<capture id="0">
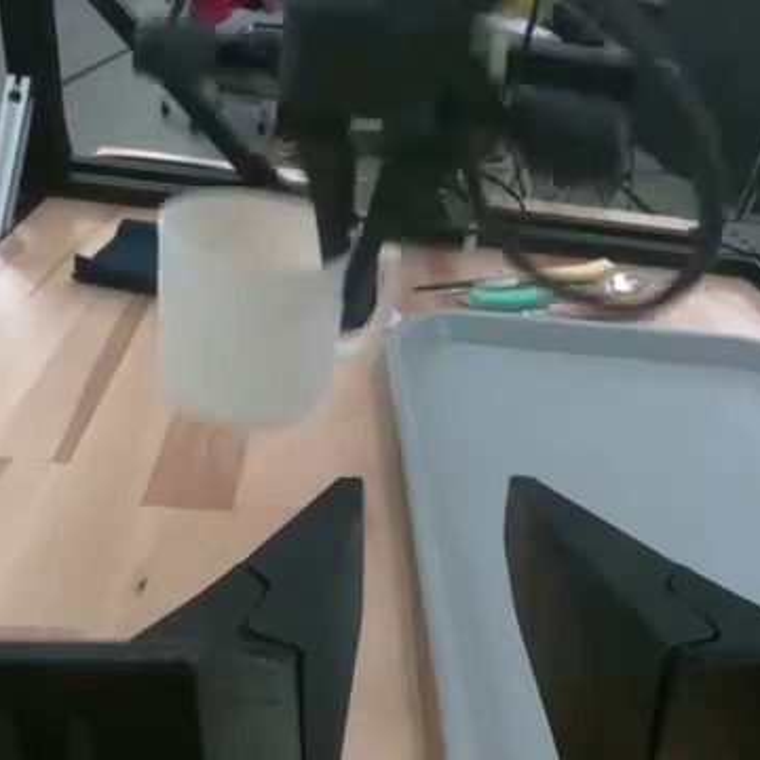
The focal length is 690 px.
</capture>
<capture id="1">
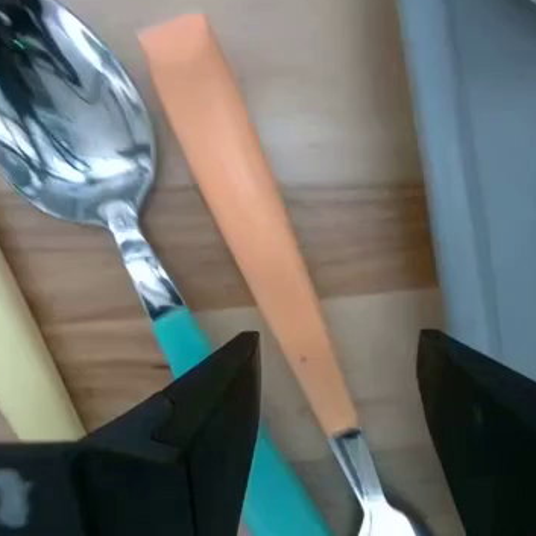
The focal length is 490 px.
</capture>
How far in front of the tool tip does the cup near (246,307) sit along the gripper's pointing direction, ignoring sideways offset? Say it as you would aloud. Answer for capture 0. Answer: eighteen centimetres
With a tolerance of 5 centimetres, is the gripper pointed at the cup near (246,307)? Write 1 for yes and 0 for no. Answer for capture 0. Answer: 0
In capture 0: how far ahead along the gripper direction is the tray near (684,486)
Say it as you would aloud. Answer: twenty-seven centimetres
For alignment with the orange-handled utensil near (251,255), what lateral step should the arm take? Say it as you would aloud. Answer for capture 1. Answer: two centimetres left
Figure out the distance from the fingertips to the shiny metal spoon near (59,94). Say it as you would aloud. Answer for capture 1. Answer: nine centimetres
